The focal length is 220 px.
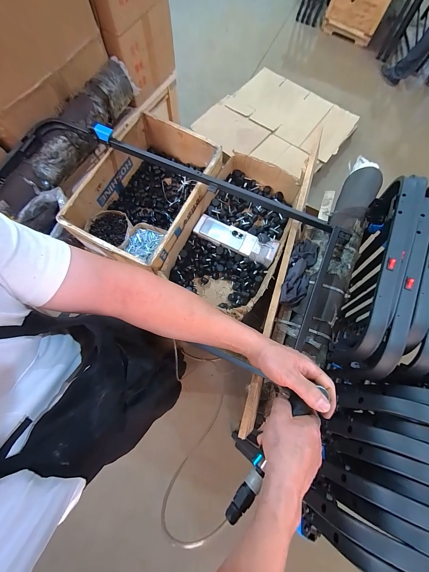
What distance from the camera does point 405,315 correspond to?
0.46 m

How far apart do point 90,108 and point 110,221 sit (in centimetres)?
41.7

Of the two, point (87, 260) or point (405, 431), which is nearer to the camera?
point (87, 260)

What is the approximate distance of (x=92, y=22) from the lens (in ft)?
2.52

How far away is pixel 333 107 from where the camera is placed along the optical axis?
182.7cm

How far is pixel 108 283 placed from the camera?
1.085 ft

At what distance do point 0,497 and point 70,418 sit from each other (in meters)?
0.09

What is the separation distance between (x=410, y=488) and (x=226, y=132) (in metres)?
2.11

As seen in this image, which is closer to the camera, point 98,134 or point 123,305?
point 123,305

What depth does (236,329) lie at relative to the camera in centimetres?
38.0

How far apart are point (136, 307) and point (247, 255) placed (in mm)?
528

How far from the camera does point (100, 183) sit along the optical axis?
0.78 metres

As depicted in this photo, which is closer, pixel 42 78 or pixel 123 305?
pixel 123 305

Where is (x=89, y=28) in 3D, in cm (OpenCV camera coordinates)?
(-43.1, -88.4, 76.1)

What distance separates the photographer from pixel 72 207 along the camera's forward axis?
71.4cm

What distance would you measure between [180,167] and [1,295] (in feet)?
2.03

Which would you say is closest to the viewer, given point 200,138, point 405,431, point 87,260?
point 87,260

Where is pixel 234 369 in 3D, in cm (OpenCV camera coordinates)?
(12.2, 52.2, 137.8)

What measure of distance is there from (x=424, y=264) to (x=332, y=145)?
5.328 ft

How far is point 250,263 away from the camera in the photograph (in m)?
0.80

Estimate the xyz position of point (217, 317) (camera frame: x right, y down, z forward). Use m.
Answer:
(0.005, 0.053, 0.376)

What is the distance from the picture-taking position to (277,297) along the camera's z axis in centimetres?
65.7

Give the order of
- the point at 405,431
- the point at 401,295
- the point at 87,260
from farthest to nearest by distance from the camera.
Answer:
the point at 401,295 → the point at 405,431 → the point at 87,260
